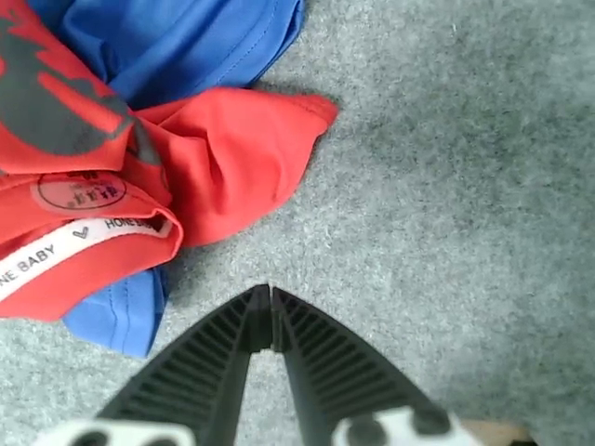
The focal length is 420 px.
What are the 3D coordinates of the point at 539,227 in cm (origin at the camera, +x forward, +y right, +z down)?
(20.0, 11.5, 0.2)

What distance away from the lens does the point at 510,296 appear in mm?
206

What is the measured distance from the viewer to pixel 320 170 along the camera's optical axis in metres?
0.210

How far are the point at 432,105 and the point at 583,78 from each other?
6.6 cm

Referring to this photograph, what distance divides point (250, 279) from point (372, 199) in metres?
0.076

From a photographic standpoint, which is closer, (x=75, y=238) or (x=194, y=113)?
(x=75, y=238)

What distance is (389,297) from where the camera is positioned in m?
0.213

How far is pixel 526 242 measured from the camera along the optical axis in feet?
0.661

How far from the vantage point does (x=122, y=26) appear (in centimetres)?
20.4

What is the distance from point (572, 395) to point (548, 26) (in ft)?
0.580

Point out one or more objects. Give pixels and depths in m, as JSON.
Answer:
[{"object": "blue shirt", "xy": [187, 38], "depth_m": 0.197}, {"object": "red shirt", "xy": [224, 167], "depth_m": 0.192}]

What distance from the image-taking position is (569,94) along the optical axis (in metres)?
0.190

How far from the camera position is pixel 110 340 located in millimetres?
187

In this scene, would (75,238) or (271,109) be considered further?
(271,109)

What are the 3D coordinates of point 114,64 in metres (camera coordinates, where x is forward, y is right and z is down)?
(0.206, -0.089, -0.078)

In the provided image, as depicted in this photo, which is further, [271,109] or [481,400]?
[481,400]

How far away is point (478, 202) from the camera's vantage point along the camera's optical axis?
0.202m

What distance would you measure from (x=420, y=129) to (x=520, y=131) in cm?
4.5
